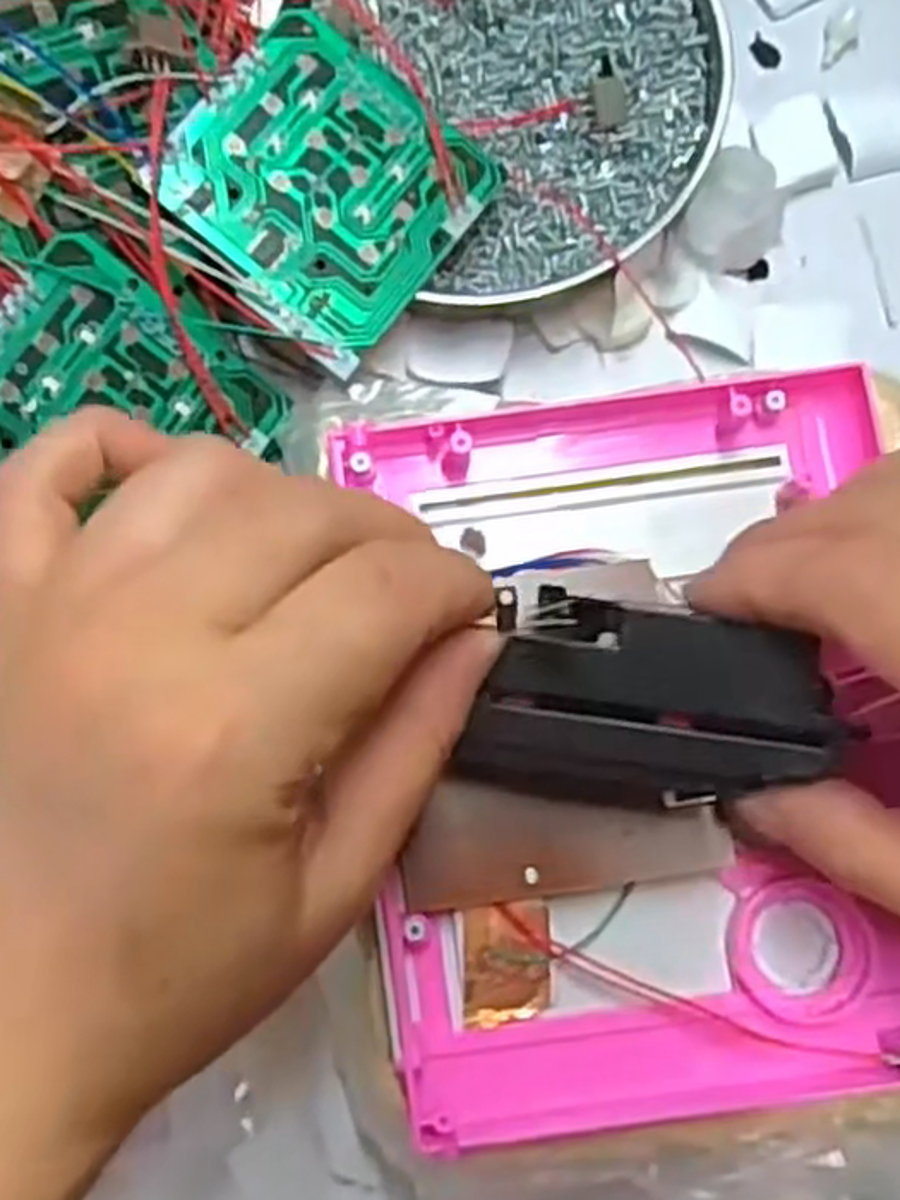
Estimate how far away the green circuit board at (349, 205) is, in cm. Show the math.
Endpoints: (211, 85), (429, 282)
Real size ≈ 7.6 cm
Size in pixels = sqrt((429 - 211)^2 + (282 - 85)^2) = 294 px
Focal length ≈ 1130 px
Distance from the camera = focal length * real size / size in pixels = 1130 * 7.6 / 294 = 29.2 cm
